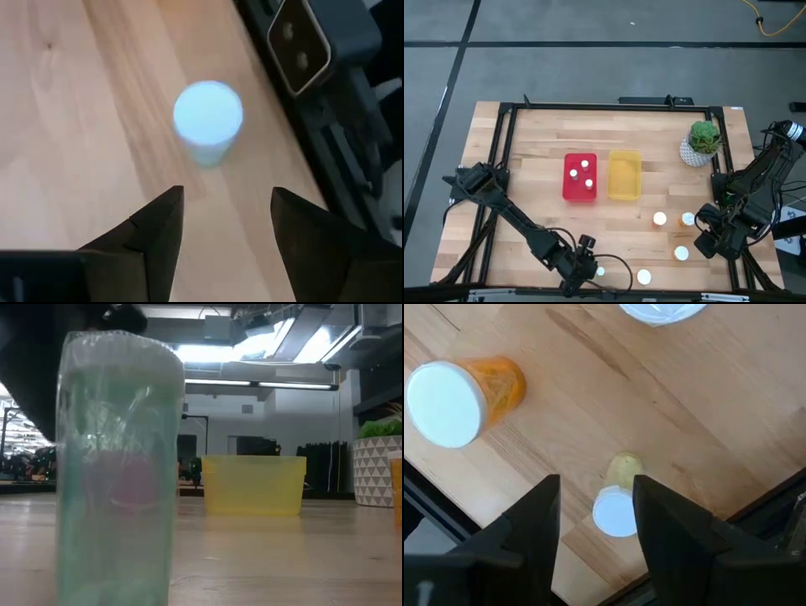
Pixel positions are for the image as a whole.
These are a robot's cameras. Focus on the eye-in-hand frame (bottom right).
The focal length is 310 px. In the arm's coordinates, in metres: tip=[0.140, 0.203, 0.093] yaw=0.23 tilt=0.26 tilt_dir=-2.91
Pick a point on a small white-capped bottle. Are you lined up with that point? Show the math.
Small white-capped bottle: at (616, 512)
Where the gripper would land: (628, 409)
Gap right in the picture ~ 0.002 m
Gap up in the picture ~ -0.035 m
Picture right, in the arm's axes = (cos(yaw), sin(yaw)) = (cos(0.23), sin(0.23)) = (0.974, 0.228)
Picture up, in the arm's axes = (-sin(yaw), cos(yaw)) = (-0.228, 0.974)
Move = gap right * picture right + gap up * picture up = 0.002 * (0.974, 0.228) + (-0.035) * (-0.228, 0.974) = (0.010, -0.034) m
New position = tip + move = (0.140, 0.203) + (0.010, -0.034) = (0.150, 0.169) m
Distance to move = sqrt(0.010**2 + (-0.034)**2) = 0.035 m
Lined up (within 0.02 m)? 0.035 >= 0.02, so no
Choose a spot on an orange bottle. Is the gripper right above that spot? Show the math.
Orange bottle: at (462, 399)
Where the gripper would land: (628, 409)
Gap right in the picture ~ -0.074 m
Gap up in the picture ~ 0.018 m
Picture right, in the arm's axes = (cos(yaw), sin(yaw)) = (cos(0.23), sin(0.23)) = (0.974, 0.228)
Picture up, in the arm's axes = (-sin(yaw), cos(yaw)) = (-0.228, 0.974)
Move = gap right * picture right + gap up * picture up = -0.074 * (0.974, 0.228) + 0.018 * (-0.228, 0.974) = (-0.076, 0.001) m
New position = tip + move = (0.140, 0.203) + (-0.076, 0.001) = (0.064, 0.204) m
Distance to move = sqrt((-0.076)**2 + 0.001**2) = 0.076 m
Lined up (within 0.02 m)? 0.076 >= 0.02, so no
